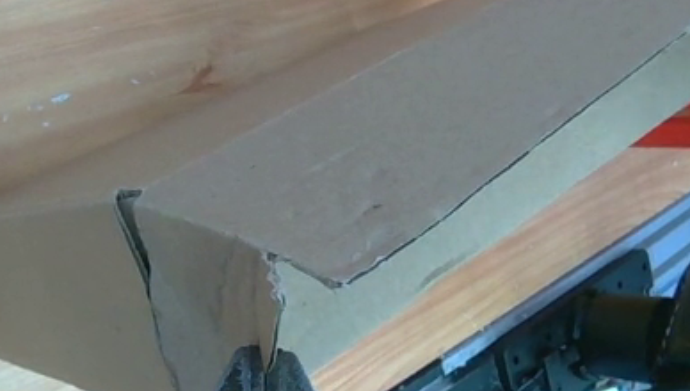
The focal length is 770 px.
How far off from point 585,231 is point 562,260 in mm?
36

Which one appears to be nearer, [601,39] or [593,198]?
[601,39]

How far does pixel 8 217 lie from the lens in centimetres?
22.5

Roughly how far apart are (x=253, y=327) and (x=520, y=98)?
0.088m

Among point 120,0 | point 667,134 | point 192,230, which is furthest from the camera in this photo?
point 667,134

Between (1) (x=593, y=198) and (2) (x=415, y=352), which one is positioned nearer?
(2) (x=415, y=352)

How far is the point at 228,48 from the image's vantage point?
394 mm

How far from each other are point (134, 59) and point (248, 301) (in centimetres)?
24.6

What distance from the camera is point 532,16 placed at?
0.233m

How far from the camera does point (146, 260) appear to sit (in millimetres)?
168

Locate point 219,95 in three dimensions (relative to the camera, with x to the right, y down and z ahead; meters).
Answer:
(-0.064, -0.050, 0.388)

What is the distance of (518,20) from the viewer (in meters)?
0.232

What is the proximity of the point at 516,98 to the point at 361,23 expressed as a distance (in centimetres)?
28.1

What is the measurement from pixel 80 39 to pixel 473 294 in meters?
0.300

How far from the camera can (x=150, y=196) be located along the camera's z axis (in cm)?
16.5

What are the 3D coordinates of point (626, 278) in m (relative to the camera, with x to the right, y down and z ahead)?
(0.220, 0.067, 0.624)

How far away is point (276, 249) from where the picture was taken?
0.445 feet

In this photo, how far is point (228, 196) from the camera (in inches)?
6.23

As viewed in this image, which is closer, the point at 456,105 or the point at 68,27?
the point at 456,105

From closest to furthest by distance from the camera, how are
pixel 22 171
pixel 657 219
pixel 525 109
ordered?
pixel 525 109 < pixel 22 171 < pixel 657 219

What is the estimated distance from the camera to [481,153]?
0.547 ft

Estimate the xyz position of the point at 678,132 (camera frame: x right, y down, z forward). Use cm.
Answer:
(21.9, -4.0, 53.7)

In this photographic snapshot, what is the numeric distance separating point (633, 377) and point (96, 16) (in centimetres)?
42.3
